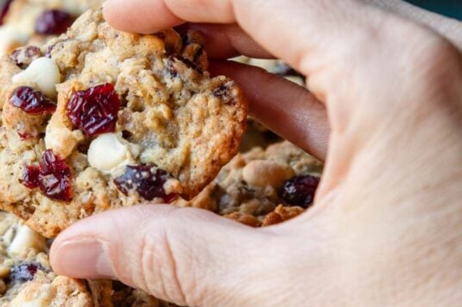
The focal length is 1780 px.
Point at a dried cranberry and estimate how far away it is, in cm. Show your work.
Pixel: (145, 182)
Opposite edges: (116, 177), (175, 195)
Span in the image = √((175 − 116)² + (195 − 177)²) = 62 px
True span ≈ 1.5 cm
Depth = focal length × true span / span in the image = 1780 × 1.5 / 62 = 43.1 cm
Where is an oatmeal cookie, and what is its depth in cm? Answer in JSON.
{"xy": [102, 125], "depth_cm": 45.4}
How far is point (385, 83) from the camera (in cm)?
40.7
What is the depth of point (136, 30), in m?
0.466
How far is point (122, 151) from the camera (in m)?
0.452
